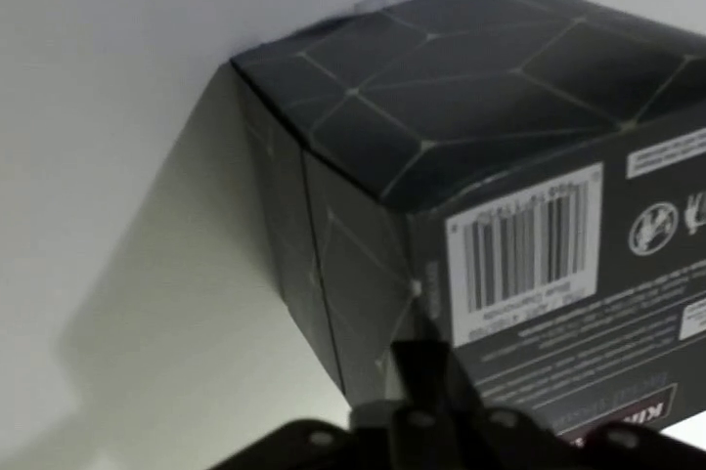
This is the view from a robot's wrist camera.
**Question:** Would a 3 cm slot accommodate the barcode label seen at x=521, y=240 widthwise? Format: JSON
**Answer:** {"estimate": false}

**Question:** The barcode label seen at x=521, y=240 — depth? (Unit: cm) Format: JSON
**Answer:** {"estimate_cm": 17.1}

